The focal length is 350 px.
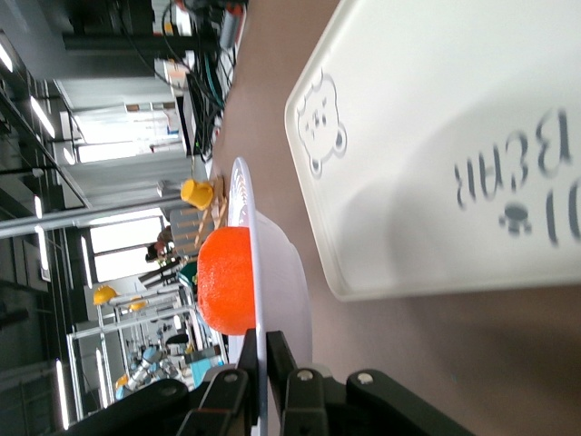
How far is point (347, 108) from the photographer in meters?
0.36

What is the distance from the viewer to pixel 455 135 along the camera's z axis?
0.791ft

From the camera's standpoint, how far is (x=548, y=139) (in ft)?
0.61

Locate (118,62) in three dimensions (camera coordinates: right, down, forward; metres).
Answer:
(-0.421, -0.380, 0.842)

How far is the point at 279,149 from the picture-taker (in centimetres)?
56.8

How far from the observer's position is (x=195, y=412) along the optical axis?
9.3 centimetres

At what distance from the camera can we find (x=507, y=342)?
235 mm

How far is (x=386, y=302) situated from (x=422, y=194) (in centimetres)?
13.5

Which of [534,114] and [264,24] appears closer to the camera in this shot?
[534,114]

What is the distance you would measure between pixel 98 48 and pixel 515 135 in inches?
34.58

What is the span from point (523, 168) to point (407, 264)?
13.6 cm

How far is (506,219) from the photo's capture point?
0.711 ft

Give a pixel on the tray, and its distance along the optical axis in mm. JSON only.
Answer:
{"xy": [436, 154], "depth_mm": 260}

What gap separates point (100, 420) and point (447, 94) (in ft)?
0.84

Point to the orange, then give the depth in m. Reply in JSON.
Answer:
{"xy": [225, 280], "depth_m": 0.201}

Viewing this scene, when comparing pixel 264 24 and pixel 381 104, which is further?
pixel 264 24

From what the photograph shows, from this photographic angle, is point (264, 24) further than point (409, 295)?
Yes

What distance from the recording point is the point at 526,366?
0.23m

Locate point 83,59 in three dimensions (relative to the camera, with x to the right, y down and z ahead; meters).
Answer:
(-0.490, -0.375, 0.816)
